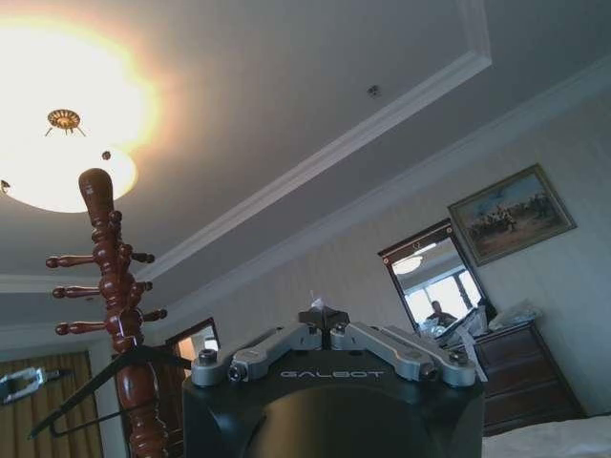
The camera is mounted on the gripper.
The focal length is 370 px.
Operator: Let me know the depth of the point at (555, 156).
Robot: Roughly 3.10 m
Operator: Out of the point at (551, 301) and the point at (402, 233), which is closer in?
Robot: The point at (551, 301)
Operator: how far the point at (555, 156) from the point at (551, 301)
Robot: Roughly 1.21 m
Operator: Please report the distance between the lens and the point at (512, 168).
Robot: Roughly 3.25 m
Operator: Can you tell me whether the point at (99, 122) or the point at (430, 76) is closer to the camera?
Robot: The point at (99, 122)
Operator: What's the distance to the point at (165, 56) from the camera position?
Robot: Roughly 1.78 m
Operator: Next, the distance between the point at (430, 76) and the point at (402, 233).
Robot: Roughly 1.53 m
